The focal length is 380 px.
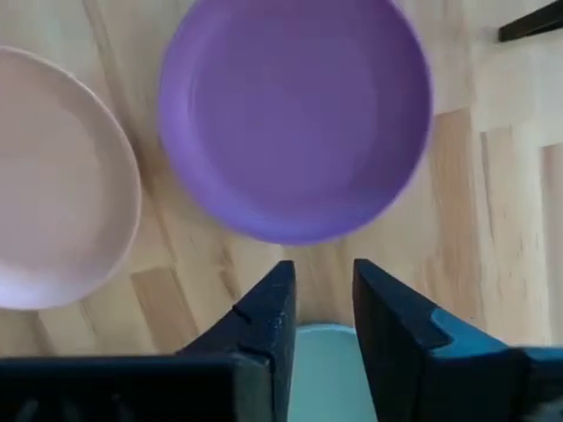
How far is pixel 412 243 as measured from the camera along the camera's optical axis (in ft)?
1.057

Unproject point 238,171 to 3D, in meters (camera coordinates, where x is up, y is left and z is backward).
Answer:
(0.031, 0.034, -0.302)

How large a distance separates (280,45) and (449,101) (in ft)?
0.454

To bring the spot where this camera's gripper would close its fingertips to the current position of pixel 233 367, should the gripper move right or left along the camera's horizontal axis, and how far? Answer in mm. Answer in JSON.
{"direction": "left", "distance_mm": 17}

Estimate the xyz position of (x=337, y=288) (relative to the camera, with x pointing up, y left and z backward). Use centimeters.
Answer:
(-6.8, -4.9, -33.1)

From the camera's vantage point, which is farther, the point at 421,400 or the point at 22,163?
the point at 22,163

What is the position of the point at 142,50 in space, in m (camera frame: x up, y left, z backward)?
(0.120, 0.104, -0.285)

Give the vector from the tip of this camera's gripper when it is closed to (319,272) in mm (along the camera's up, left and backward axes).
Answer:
(-34, -20, -219)

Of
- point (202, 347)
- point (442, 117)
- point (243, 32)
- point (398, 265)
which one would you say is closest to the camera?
point (202, 347)

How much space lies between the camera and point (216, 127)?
29.3 centimetres

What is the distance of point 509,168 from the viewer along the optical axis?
0.308m

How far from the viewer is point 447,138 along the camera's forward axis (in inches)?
11.88

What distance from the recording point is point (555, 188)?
0.312m

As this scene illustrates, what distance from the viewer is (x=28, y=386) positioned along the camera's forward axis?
3.5 centimetres

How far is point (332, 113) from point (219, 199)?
4.32 inches

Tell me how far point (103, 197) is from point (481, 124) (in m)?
0.310

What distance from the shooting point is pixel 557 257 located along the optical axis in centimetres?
32.6

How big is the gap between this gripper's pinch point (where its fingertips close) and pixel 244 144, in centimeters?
20.6

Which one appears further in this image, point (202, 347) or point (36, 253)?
point (36, 253)

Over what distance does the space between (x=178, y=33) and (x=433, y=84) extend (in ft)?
0.630

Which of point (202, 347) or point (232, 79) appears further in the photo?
point (232, 79)

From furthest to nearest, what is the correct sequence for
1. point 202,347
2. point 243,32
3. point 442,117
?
point 442,117 → point 243,32 → point 202,347

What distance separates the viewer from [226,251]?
0.322 metres

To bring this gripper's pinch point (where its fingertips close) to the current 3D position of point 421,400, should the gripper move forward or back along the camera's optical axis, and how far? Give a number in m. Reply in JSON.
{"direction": "back", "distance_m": 0.046}

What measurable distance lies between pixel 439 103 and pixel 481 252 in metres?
0.134

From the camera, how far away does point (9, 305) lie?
0.302 m

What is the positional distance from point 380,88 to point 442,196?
103mm
